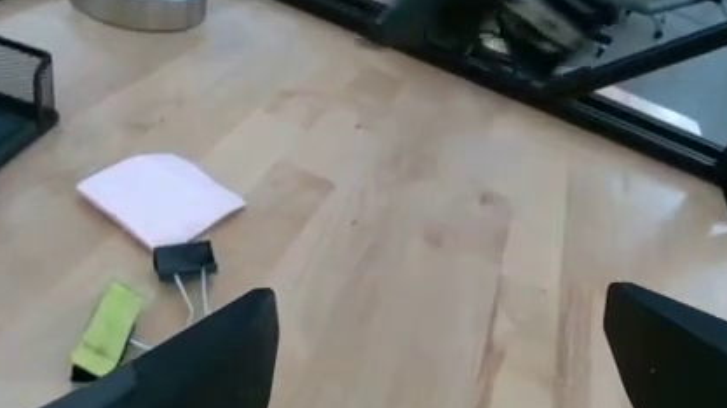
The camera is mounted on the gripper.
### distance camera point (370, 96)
557mm

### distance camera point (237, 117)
468mm

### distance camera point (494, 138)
559mm

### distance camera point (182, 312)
313mm

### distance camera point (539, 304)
393mm

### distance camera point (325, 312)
339mm

